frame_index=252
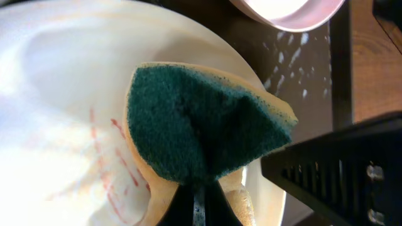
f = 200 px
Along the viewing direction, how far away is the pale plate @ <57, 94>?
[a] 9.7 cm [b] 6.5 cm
a
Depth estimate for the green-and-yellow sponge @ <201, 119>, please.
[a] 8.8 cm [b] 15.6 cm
a
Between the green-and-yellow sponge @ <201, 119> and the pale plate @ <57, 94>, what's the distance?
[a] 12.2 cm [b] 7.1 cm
b
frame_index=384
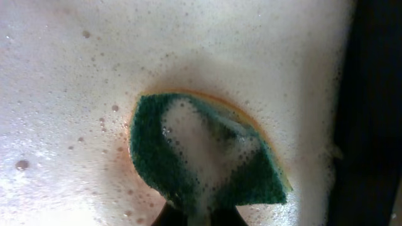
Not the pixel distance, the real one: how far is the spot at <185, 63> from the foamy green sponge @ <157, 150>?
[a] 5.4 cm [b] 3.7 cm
b
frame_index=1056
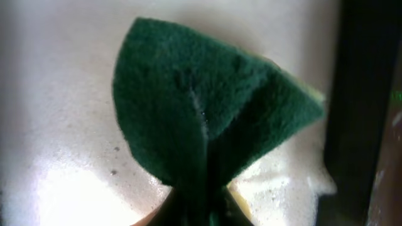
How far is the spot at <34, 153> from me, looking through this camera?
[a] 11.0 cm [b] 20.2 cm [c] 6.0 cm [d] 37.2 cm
a
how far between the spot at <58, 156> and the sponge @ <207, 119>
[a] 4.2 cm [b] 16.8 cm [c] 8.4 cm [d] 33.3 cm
c
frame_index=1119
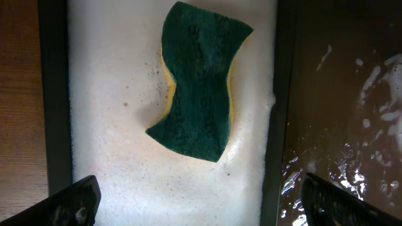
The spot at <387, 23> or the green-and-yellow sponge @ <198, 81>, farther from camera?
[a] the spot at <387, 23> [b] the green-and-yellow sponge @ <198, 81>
a
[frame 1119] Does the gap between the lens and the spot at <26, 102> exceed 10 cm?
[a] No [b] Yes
b
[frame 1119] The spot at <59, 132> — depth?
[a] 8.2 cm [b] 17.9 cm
b
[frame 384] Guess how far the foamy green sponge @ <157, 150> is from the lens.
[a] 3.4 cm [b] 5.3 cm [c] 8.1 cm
c
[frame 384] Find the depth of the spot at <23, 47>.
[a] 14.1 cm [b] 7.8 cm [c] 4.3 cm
b
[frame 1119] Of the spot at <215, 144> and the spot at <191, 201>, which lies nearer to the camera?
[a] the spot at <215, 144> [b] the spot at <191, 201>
a
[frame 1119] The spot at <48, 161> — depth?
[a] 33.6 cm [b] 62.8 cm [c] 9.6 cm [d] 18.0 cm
d
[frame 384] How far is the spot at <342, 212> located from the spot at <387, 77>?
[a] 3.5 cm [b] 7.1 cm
b
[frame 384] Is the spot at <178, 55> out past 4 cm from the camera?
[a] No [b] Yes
b
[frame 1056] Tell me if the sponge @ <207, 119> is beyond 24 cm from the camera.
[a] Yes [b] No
b
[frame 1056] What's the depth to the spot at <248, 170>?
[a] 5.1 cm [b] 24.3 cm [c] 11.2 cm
c
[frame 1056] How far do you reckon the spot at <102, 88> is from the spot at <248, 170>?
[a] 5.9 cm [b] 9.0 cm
b
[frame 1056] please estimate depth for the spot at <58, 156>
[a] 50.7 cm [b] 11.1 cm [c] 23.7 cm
b
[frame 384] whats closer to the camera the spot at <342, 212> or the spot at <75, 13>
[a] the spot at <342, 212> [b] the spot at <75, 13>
b
